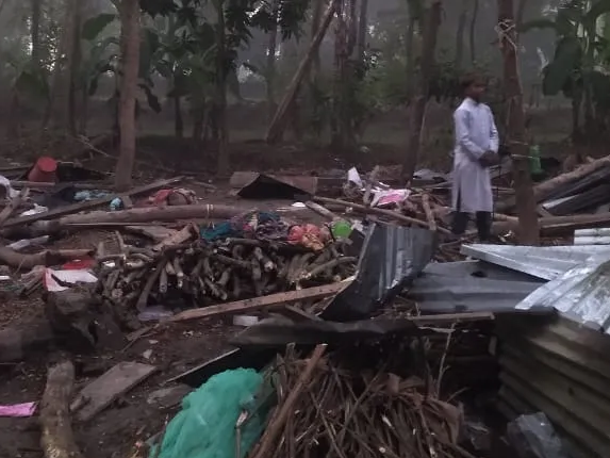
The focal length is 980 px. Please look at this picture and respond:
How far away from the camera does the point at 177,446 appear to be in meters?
4.56

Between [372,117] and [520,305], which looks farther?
[372,117]

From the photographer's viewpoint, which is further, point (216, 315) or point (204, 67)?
point (204, 67)

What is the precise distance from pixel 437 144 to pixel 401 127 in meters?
6.54

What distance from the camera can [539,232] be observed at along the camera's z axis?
930 cm

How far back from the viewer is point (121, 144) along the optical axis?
40.7 ft

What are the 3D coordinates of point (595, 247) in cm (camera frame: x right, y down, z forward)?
(159, 10, 553)

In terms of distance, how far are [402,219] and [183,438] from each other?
20.2 ft

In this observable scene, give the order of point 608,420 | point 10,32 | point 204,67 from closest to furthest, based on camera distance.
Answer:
point 608,420, point 204,67, point 10,32

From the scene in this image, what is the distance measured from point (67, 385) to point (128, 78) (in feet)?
24.7

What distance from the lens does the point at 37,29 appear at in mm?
22194

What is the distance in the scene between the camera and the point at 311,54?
16.8 m

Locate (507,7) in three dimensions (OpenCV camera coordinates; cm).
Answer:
(143, -157, 697)

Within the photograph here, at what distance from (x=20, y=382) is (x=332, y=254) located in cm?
248

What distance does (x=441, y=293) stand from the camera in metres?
5.35

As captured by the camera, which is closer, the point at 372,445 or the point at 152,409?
the point at 372,445

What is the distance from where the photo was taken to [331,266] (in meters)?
6.98

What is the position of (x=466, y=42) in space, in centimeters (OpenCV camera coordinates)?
(536, -624, 3272)

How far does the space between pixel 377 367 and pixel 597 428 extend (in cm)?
104

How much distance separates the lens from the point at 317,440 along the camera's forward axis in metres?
4.31

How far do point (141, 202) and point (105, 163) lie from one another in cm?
369

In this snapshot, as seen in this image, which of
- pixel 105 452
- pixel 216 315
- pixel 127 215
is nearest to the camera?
pixel 105 452

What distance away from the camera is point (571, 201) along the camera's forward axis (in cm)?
1143
